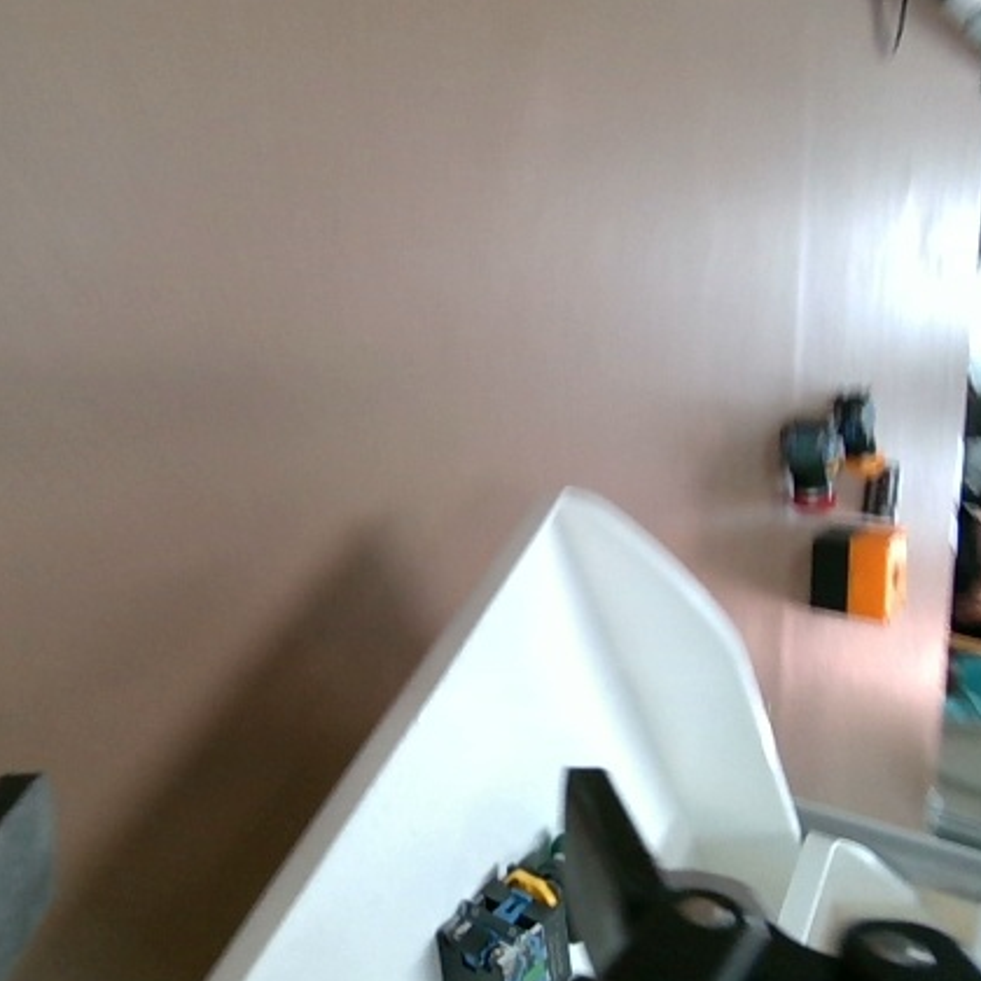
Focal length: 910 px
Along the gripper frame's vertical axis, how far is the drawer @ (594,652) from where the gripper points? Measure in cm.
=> down by 5.6 centimeters
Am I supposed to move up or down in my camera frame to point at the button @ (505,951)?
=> down
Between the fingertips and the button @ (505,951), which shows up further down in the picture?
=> the button @ (505,951)
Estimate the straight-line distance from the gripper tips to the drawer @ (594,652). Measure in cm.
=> 28.9 centimeters
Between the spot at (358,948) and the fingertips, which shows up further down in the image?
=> the spot at (358,948)
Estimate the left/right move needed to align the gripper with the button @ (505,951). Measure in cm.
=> right by 6.3 centimeters
